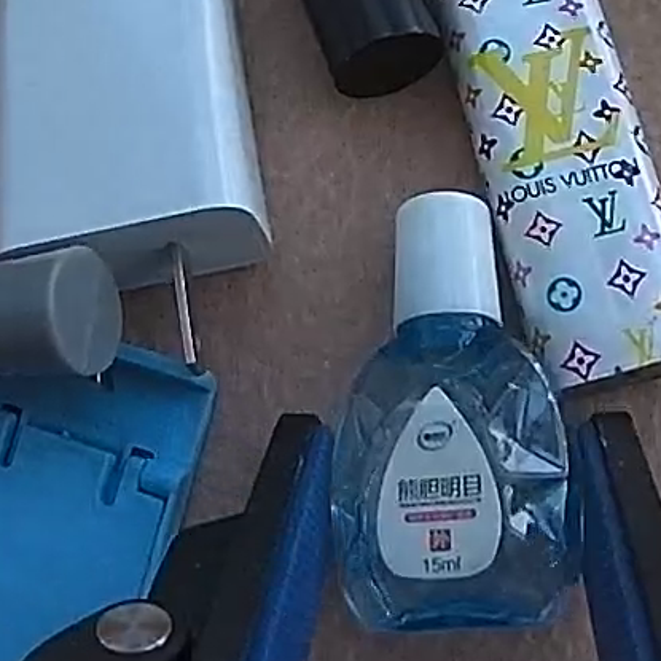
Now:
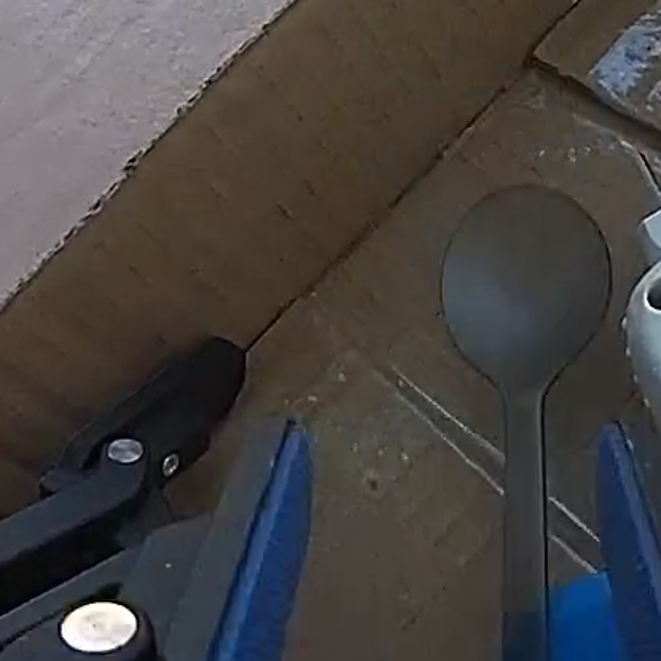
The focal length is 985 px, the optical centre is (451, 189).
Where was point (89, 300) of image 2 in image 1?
out of view
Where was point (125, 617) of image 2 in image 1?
on the gripper
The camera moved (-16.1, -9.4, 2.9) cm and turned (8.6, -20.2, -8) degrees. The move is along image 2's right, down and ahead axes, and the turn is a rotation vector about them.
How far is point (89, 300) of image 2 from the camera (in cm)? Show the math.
Same point in image 1: out of view, so can't triangulate
Estimated depth ≈ 19.3 cm
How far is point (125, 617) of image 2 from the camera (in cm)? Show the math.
Same point in image 1: it moves with the camera, so can't triangulate
Estimated depth ≈ 7.6 cm
